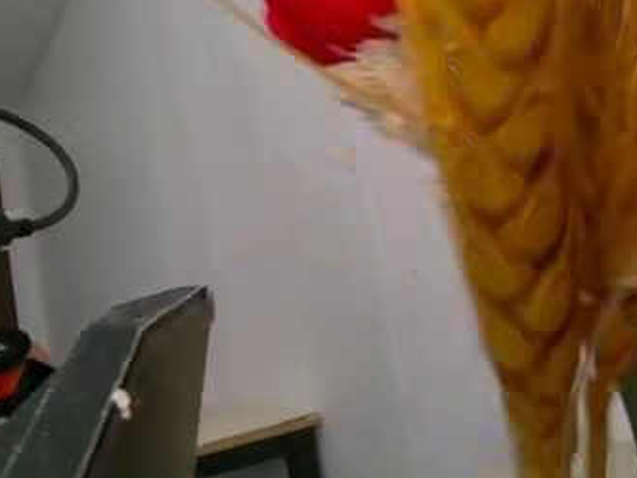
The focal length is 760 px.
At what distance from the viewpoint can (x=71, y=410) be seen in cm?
6.8

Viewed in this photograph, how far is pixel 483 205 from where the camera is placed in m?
0.075

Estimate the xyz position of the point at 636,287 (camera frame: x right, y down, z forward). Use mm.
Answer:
(32, 5, 74)

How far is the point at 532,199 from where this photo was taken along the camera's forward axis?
0.074 metres

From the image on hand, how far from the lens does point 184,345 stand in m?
0.088

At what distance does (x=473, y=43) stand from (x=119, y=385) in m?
0.046

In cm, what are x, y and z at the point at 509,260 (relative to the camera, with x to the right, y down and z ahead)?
(1.9, 0.2, 7.5)

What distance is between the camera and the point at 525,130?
7.2 cm

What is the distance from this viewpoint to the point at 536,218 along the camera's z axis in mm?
74

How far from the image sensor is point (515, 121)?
0.237ft

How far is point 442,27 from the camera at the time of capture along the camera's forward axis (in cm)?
7.2

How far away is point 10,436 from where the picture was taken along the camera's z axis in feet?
0.216

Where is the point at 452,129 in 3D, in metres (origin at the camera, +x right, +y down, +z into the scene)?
(0.013, -0.011, 0.074)
